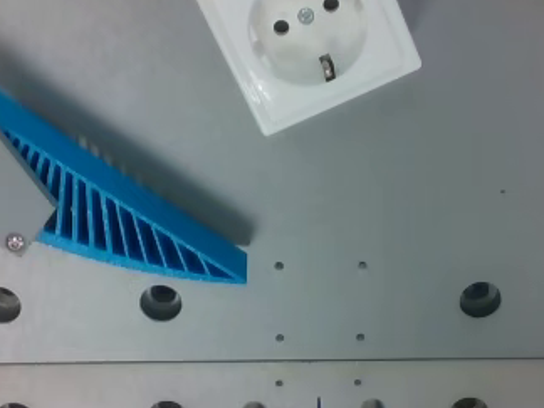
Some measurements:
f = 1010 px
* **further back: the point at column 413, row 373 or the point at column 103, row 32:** the point at column 413, row 373
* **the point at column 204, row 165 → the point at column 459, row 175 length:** 10.6 cm
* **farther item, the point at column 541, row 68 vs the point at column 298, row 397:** the point at column 298, row 397
